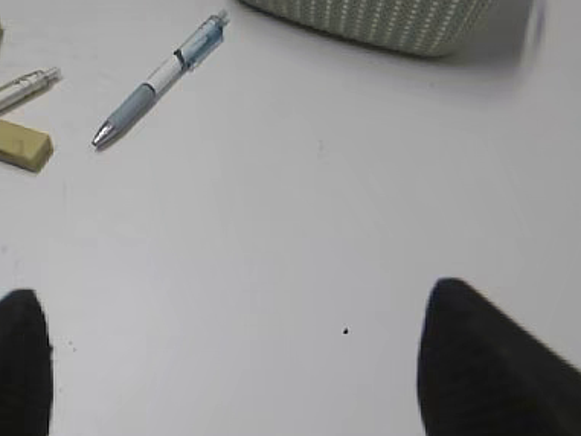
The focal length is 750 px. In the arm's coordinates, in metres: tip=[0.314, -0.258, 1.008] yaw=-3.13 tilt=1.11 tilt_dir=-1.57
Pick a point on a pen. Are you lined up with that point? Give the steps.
Pen: at (35, 83)
Spot straight below the gripper: below the picture
Error right in the picture: about -0.114 m
Error up in the picture: about 0.286 m
Picture right, in the arm's axes = (cos(yaw), sin(yaw)) = (cos(-3.13), sin(-3.13)) = (-1.000, -0.012)
Picture up, in the arm's axes = (-sin(yaw), cos(yaw)) = (0.012, -1.000)
Move = error right * picture right + error up * picture up = -0.114 * (-1.000, -0.012) + 0.286 * (0.012, -1.000) = (0.117, -0.285) m
Target = tip + move = (0.314, -0.258) + (0.117, -0.285) = (0.431, -0.543) m
Length of the move = sqrt(0.117^2 + (-0.285)^2) = 0.308 m
Lined up (within 0.02 m)? 0.308 >= 0.02, so no
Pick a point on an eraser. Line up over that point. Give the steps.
Eraser: at (19, 145)
Spot straight below the gripper: below the picture
Error right in the picture: about -0.114 m
Error up in the picture: about 0.230 m
Picture right, in the arm's axes = (cos(yaw), sin(yaw)) = (cos(-3.13), sin(-3.13)) = (-1.000, -0.012)
Picture up, in the arm's axes = (-sin(yaw), cos(yaw)) = (0.012, -1.000)
Move = error right * picture right + error up * picture up = -0.114 * (-1.000, -0.012) + 0.230 * (0.012, -1.000) = (0.117, -0.229) m
Target = tip + move = (0.314, -0.258) + (0.117, -0.229) = (0.431, -0.487) m
Length of the move = sqrt(0.117^2 + (-0.229)^2) = 0.257 m
Lined up to begin with (within 0.02 m)? 0.257 >= 0.02, so no
